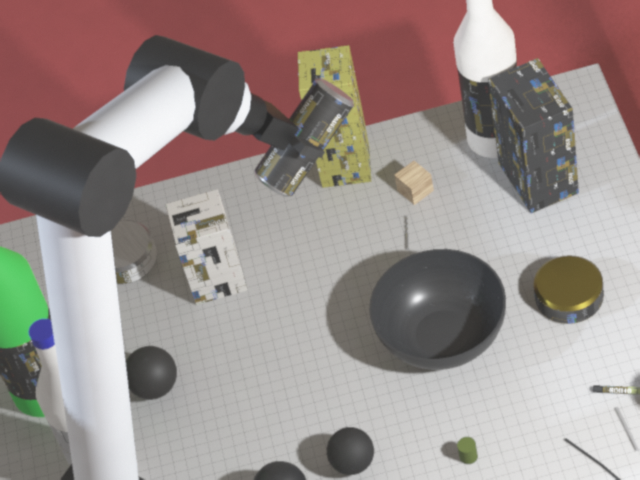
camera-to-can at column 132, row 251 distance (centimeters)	249
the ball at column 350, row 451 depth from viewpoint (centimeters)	224
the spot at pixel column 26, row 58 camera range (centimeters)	367
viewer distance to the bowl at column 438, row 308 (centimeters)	240
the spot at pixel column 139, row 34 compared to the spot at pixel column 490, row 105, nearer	spot at pixel column 490, row 105
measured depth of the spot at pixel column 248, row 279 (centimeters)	248
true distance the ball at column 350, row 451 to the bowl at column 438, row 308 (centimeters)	25
